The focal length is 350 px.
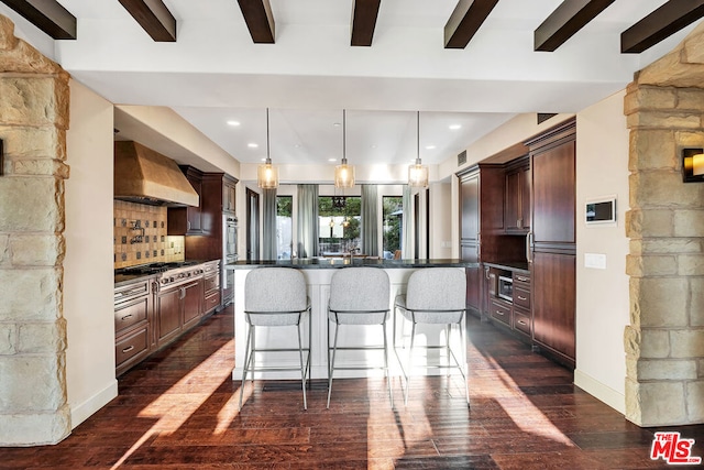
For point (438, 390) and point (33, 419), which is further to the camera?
point (438, 390)

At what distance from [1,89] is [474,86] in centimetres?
318

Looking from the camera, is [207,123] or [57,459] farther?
[207,123]

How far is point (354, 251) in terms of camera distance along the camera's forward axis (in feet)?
32.0

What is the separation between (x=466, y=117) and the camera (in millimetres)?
4250

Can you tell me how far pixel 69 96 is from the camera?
8.00 feet

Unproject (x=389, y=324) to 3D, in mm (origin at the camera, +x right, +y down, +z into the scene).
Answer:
(366, 858, 3404)

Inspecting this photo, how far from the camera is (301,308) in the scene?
287 centimetres

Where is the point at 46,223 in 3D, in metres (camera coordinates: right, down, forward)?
(-1.98, -0.07, 2.29)

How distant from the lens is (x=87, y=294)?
8.59ft

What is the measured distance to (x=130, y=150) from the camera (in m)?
4.01

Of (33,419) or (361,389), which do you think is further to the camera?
(361,389)

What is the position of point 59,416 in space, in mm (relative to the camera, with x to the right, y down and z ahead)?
(-1922, 1194, 2326)

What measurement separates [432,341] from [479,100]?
2.19m

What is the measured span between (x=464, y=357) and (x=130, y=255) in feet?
13.8

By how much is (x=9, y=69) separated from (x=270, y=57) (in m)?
1.66

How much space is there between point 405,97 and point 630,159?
5.59 feet

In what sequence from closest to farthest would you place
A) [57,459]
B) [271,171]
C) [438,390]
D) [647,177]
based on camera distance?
[57,459], [647,177], [438,390], [271,171]

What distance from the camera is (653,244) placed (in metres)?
2.52

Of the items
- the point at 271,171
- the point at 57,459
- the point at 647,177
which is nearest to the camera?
the point at 57,459

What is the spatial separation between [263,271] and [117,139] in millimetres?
2682

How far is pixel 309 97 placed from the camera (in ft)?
9.08

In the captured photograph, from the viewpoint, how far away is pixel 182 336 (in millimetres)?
4730
